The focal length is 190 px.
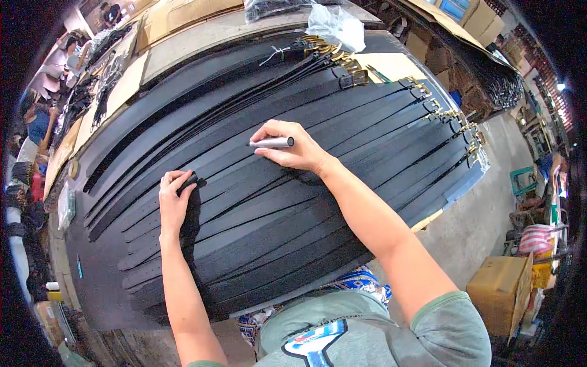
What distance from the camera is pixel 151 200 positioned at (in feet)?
1.19

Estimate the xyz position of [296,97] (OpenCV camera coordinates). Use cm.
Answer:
(0.5, -22.8, 41.2)

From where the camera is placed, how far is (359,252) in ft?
1.09

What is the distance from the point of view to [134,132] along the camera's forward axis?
0.39 meters

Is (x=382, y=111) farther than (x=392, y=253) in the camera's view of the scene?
Yes

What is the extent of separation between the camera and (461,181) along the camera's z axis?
36.7 cm

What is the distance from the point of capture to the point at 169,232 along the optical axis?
0.948ft

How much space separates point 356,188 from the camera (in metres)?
0.29

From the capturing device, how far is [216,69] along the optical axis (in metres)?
0.43

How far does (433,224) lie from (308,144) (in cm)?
128.3

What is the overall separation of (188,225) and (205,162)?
0.14 metres

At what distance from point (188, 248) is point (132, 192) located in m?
0.24

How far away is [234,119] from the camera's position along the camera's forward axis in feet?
1.29

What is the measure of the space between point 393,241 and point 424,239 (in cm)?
118.6

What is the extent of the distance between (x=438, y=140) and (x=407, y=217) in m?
0.20

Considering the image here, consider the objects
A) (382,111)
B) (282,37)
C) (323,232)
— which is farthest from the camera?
(282,37)

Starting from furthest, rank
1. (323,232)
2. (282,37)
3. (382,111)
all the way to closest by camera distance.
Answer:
(282,37) > (382,111) > (323,232)

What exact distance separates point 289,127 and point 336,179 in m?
0.12

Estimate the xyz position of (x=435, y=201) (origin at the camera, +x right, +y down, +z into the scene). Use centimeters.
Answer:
(33.9, 2.3, 36.0)

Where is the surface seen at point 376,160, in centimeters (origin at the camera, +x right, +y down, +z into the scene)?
(17.3, -6.5, 36.5)

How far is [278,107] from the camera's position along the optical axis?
40.9cm
